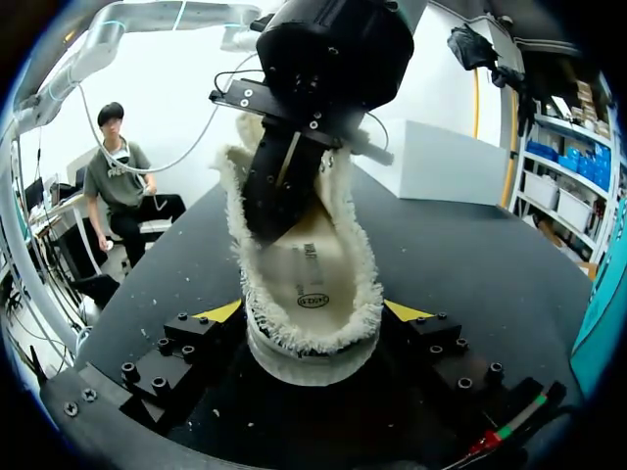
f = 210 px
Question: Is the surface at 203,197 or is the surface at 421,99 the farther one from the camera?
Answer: The surface at 421,99

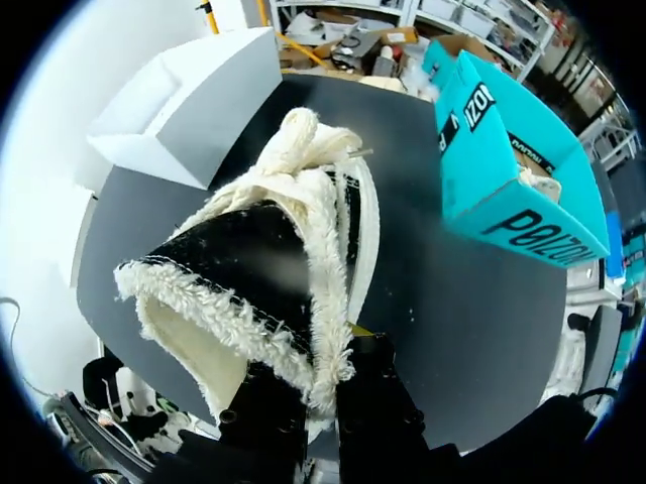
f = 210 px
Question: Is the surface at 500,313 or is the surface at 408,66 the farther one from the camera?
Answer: The surface at 408,66

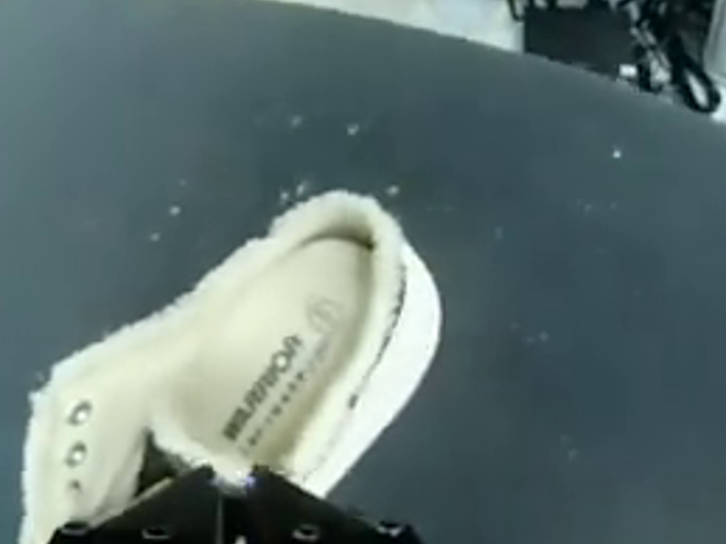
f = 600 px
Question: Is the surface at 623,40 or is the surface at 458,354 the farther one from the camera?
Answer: The surface at 623,40

